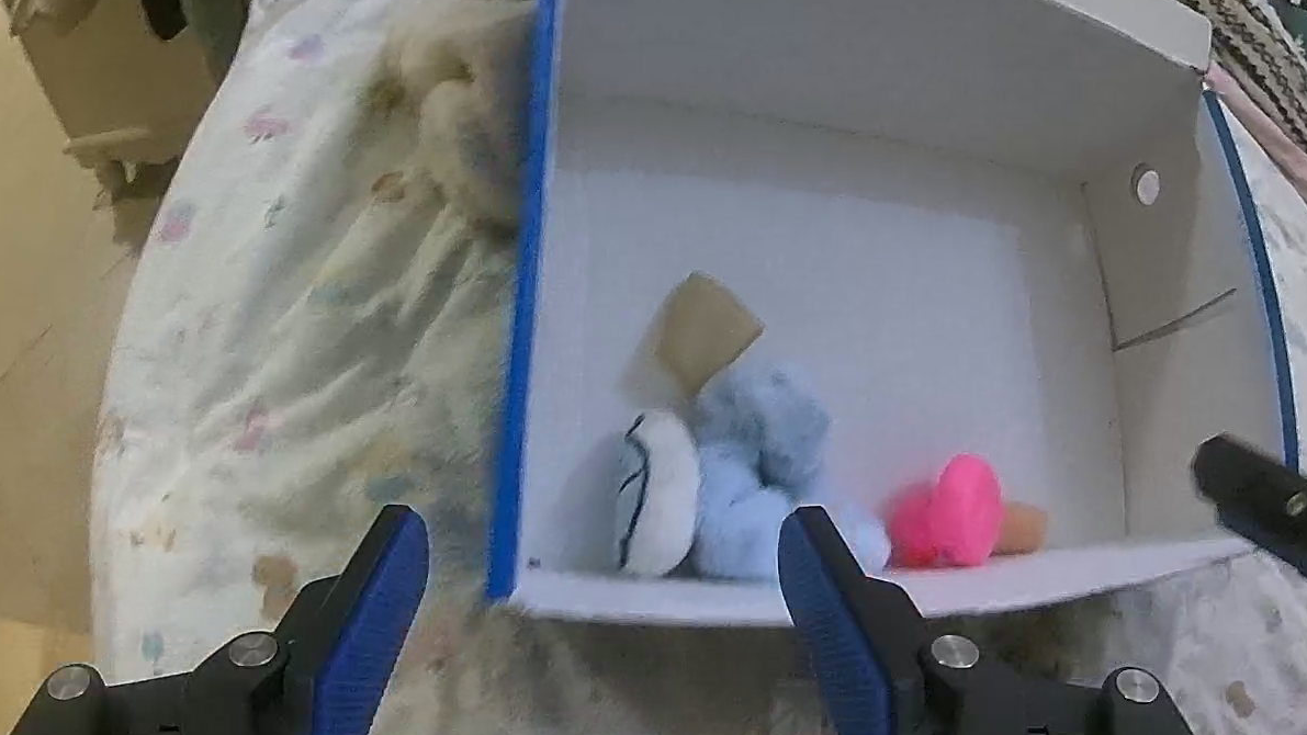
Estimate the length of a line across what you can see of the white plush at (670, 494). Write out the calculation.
Real span ~ 2.8 cm
Endpoints: (618, 491), (699, 496)
Apparent span = sqrt((699 - 618)**2 + (496 - 491)**2) = 81 px
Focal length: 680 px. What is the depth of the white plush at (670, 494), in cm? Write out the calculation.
Depth = focal length * real span / apparent span = 680 * 2.8 / 81 = 23.5 cm
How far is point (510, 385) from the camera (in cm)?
15.5
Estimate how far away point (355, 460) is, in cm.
25.2
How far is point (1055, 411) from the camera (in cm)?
29.5
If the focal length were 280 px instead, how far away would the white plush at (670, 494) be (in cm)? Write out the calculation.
Depth = focal length * real span / apparent span = 280 * 2.8 / 81 = 9.7 cm
